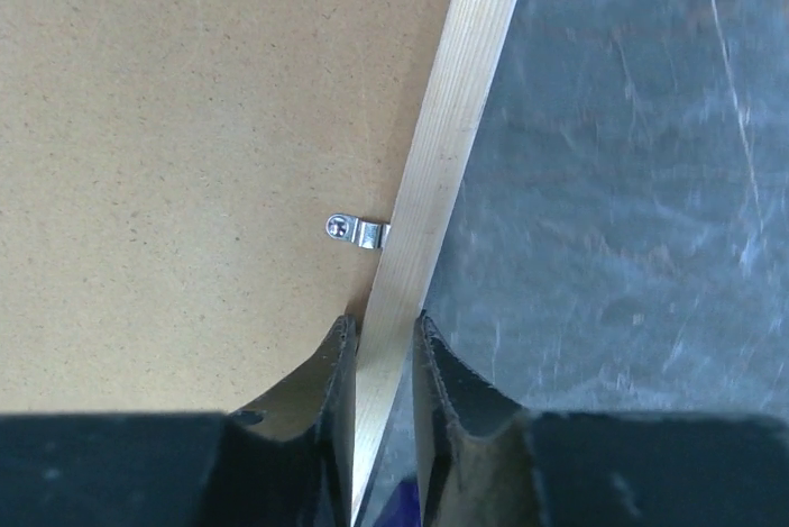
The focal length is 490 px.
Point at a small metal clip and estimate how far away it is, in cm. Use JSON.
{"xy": [346, 227], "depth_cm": 15.0}
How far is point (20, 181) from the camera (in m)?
0.15
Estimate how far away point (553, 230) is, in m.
0.15
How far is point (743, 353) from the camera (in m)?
0.17
